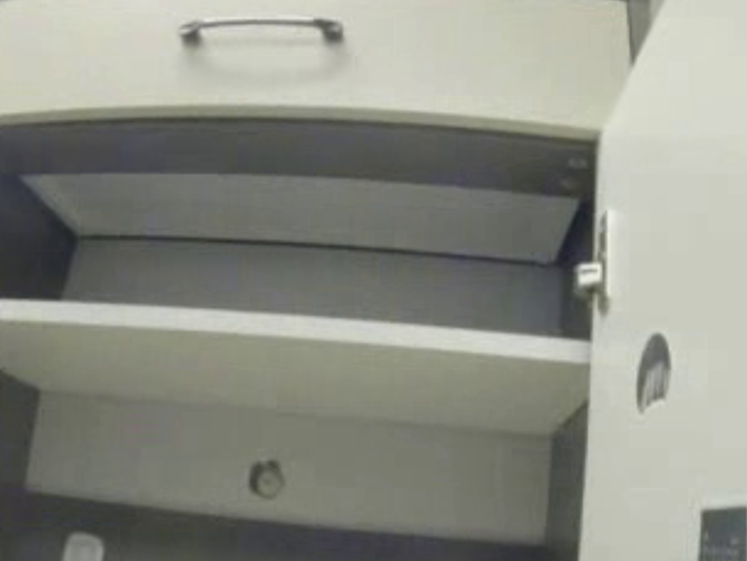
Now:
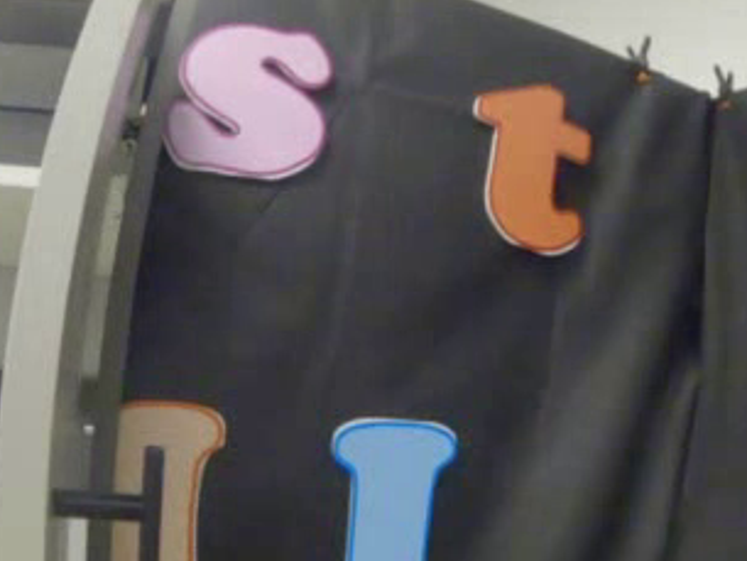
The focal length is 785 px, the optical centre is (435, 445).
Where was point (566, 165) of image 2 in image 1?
out of view
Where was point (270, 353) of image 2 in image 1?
hidden
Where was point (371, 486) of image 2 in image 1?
out of view
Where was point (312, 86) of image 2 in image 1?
hidden
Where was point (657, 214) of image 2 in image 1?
out of view
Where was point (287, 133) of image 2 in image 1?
hidden
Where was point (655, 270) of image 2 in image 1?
out of view
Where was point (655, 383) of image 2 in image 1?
out of view
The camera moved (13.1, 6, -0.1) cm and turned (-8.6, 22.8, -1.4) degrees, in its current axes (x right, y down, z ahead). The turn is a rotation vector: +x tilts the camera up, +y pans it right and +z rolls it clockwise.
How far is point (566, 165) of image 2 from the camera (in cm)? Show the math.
In image 1: out of view, so can't triangulate
Depth by eye ≈ 99.8 cm
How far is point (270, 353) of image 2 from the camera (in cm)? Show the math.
In image 1: hidden, so can't triangulate
Depth by eye ≈ 83.4 cm
